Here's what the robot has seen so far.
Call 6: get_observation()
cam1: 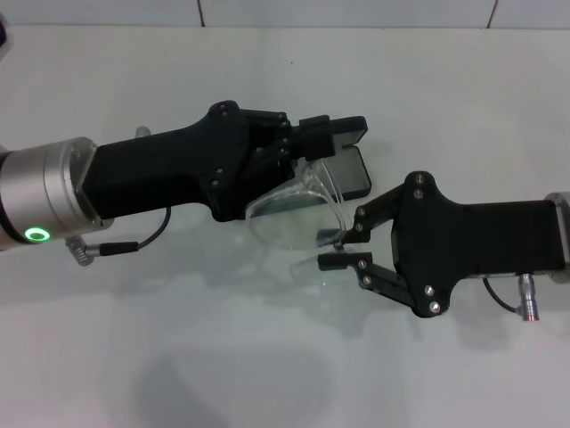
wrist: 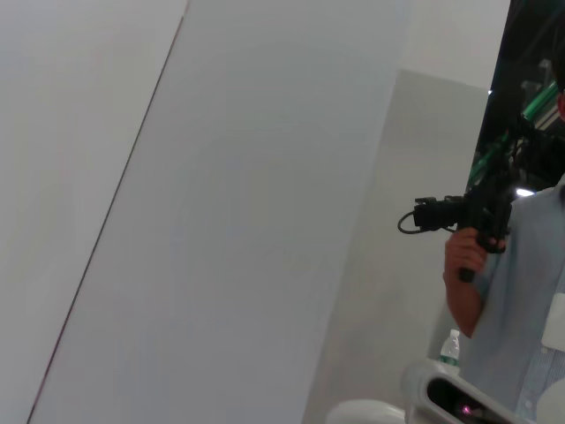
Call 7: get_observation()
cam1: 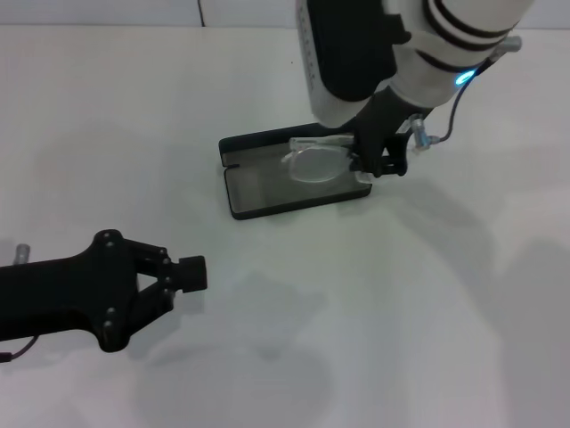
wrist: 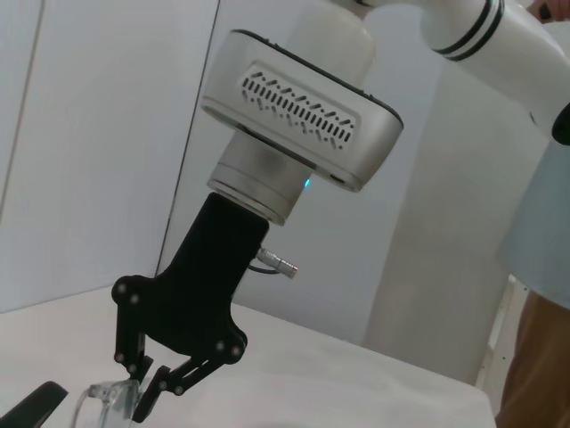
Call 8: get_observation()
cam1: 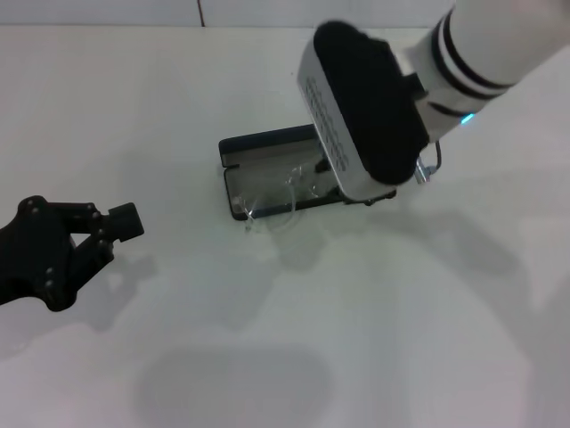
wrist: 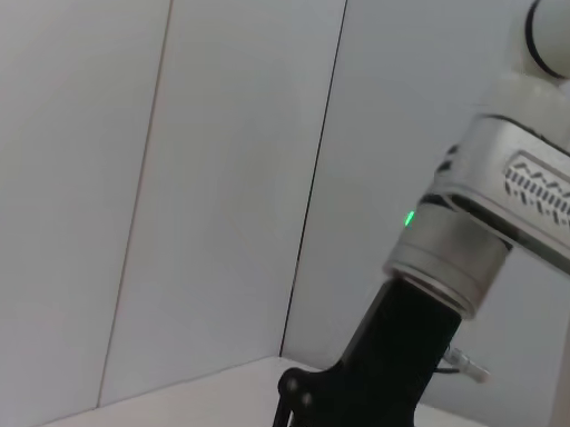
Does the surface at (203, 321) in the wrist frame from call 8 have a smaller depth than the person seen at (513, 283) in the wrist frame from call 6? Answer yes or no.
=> Yes
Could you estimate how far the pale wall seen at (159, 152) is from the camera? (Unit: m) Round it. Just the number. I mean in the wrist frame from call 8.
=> 0.69
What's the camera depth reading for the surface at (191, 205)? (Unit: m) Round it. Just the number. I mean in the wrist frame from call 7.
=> 0.96
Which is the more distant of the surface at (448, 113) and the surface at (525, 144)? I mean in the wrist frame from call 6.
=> surface at (448, 113)
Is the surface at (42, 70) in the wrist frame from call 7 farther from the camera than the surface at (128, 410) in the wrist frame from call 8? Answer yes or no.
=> No
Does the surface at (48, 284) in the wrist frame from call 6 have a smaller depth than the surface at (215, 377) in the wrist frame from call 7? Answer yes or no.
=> No
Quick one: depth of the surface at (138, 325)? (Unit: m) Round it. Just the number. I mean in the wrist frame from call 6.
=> 0.81
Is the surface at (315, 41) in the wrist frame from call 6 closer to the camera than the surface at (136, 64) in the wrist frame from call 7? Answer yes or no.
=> No
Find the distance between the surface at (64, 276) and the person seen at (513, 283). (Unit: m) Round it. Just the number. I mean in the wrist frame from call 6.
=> 0.77
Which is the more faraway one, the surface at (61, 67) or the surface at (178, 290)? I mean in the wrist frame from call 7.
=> surface at (61, 67)
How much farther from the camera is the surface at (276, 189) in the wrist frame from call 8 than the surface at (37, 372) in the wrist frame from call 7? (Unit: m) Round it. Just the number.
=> 0.40
